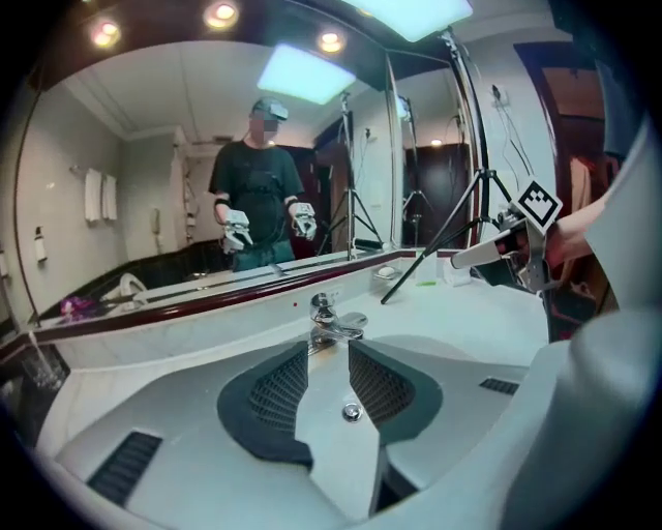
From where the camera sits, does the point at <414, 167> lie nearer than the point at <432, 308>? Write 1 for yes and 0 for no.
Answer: 0
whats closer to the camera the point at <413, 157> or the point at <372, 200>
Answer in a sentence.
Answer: Looking at the point at <413, 157> and the point at <372, 200>, what sits nearer the lens is the point at <413, 157>.
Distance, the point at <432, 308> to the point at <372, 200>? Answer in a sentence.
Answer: The point at <432, 308> and the point at <372, 200> sit about 32 in from each other.
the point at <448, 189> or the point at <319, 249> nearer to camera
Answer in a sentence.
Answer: Of the point at <448, 189> and the point at <319, 249>, the lower depth value goes to the point at <448, 189>.
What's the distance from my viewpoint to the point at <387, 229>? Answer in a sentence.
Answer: The distance from the camera to the point at <387, 229> comes out to 38 in.
